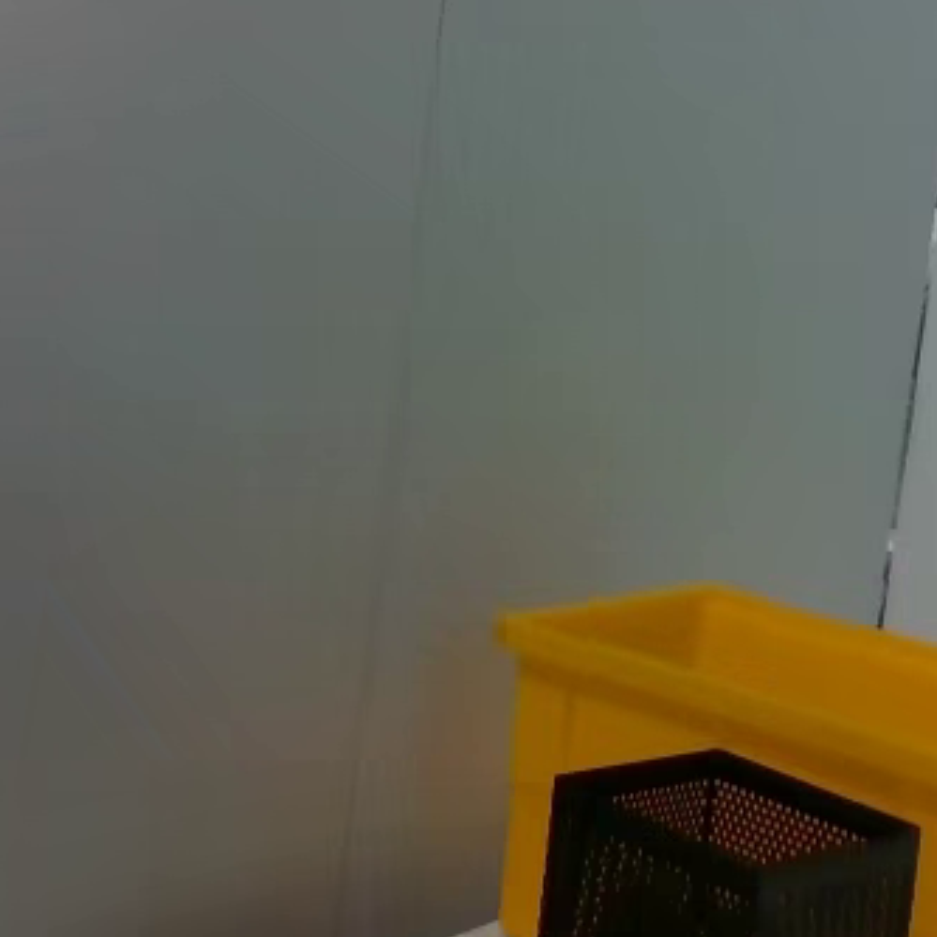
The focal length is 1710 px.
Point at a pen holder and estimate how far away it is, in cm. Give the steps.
Location: (718, 890)
Edge pixels: (545, 877), (912, 914)
Apparent size = √((912 − 545)² + (914 − 877)²) = 369 px
Physical size ≈ 9.6 cm
Distance = focal length × physical size ÷ apparent size = 1710 × 9.6 ÷ 369 = 44.5 cm
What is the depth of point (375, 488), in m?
0.616
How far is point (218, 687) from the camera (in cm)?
57.5
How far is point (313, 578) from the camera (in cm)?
60.0
